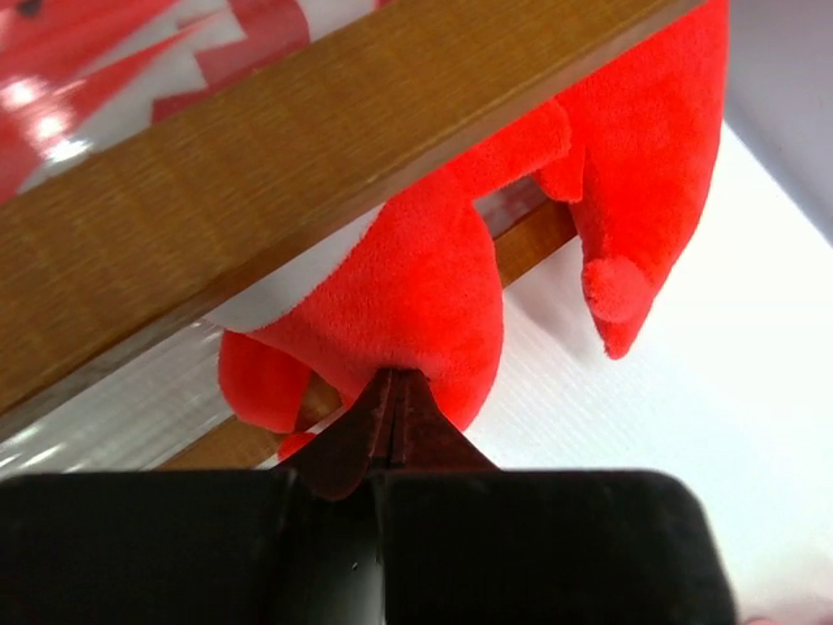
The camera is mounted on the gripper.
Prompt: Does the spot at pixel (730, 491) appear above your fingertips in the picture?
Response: No

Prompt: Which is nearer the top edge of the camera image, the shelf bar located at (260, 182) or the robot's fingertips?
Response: The shelf bar located at (260, 182)

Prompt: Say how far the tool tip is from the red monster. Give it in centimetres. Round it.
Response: 3 cm

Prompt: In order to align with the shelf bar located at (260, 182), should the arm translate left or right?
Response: Left

